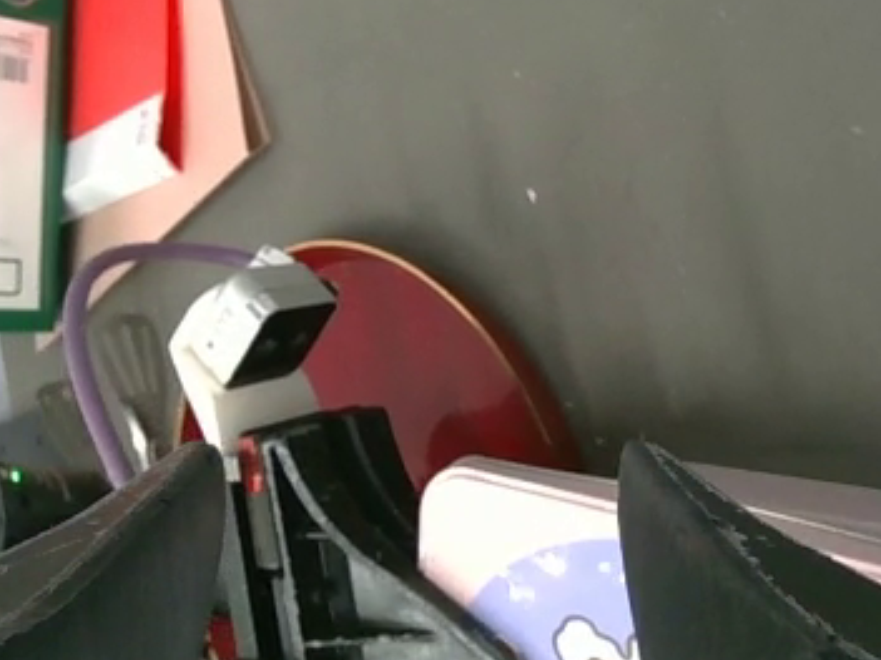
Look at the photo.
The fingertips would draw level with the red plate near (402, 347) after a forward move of 21.9cm.
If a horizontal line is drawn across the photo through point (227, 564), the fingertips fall above it.
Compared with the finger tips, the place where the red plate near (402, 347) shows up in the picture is higher.
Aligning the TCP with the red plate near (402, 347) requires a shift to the left.
